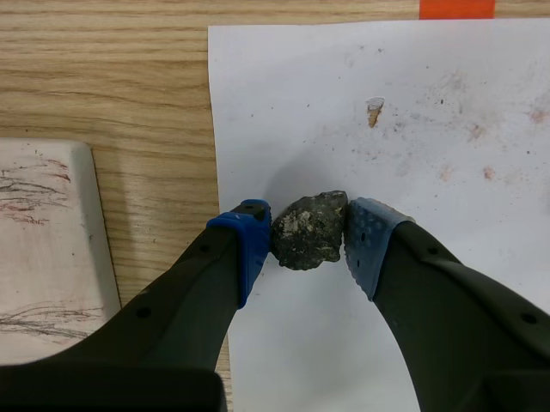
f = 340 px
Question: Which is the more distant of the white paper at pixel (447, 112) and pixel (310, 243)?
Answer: Pixel (310, 243).

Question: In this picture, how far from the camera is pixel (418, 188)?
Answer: 11.3 centimetres.

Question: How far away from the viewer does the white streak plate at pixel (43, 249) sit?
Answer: 11.7 centimetres.

